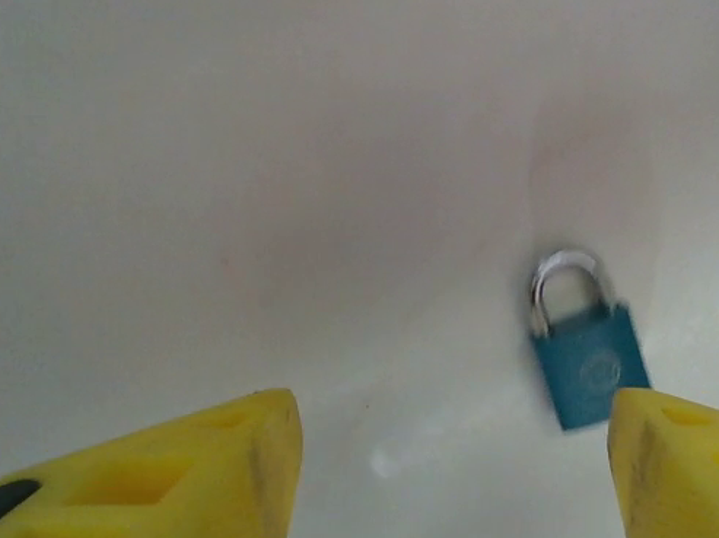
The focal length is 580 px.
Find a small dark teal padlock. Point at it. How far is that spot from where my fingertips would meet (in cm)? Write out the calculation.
Where the fingertips would meet: at (455, 419), depth ≈ 9.4 cm
Small dark teal padlock: at (588, 353), depth ≈ 13.3 cm
Forward = object depth - fingertip depth = 13.3 - 9.4 = 3.9 cm
Right of the fingertips ≈ 3.2 cm
Down from the fingertips ≈ -0.1 cm
Total distance = sqrt(forward^2 + right^2 + down^2) = sqrt(3.9^2 + 3.2^2 + (-0.1)^2) = 5.0 cm
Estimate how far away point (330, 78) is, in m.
0.13
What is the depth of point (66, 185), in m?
0.12
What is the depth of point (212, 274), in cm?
13.1
